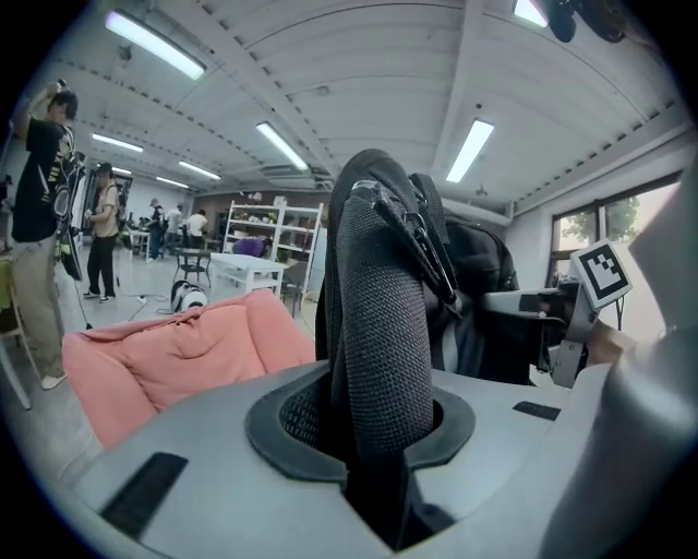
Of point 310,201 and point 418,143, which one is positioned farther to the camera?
point 310,201

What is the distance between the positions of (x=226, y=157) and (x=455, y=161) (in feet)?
15.83

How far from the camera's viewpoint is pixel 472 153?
136.6 cm

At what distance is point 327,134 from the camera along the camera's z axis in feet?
6.94

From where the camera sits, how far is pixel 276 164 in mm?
3111

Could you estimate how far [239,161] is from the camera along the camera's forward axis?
10.241 feet

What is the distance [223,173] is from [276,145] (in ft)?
11.33

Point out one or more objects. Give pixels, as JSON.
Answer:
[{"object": "pink seat", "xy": [184, 355]}]

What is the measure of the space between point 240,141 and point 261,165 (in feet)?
2.70

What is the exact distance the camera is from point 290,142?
238.2 centimetres

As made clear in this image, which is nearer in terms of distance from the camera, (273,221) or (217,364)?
(217,364)

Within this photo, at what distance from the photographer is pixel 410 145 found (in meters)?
1.97

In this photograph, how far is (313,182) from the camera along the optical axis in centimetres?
353.1

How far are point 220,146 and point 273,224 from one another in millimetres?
2195

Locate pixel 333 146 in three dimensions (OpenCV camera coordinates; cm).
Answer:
(-35.1, -231.0, 242.2)

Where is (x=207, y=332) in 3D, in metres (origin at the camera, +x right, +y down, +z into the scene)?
(-0.382, 0.140, 0.341)

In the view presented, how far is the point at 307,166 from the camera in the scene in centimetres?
260.9

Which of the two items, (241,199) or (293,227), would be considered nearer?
(293,227)
